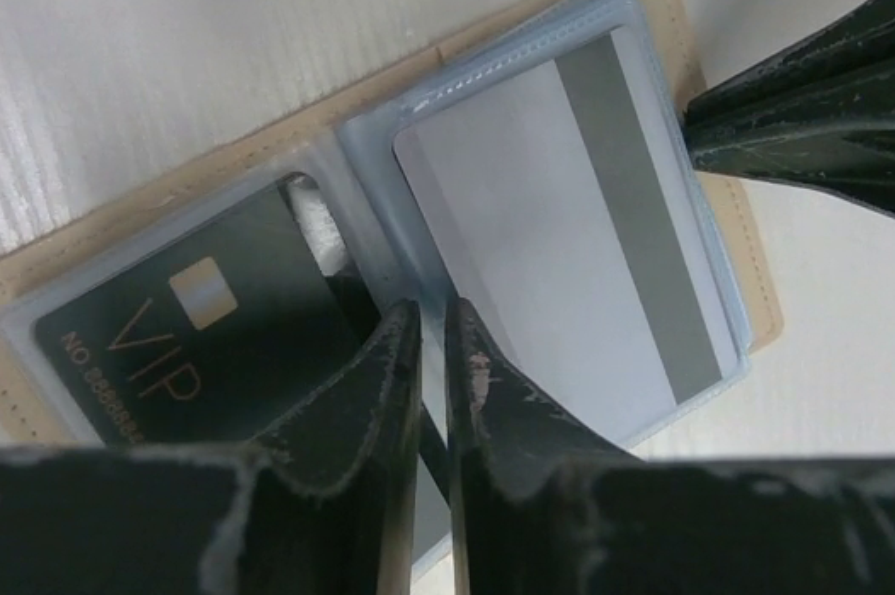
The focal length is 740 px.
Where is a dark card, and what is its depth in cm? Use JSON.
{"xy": [196, 345], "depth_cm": 13.3}
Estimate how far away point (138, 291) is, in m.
0.130
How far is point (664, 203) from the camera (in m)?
0.159
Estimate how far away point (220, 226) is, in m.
0.134
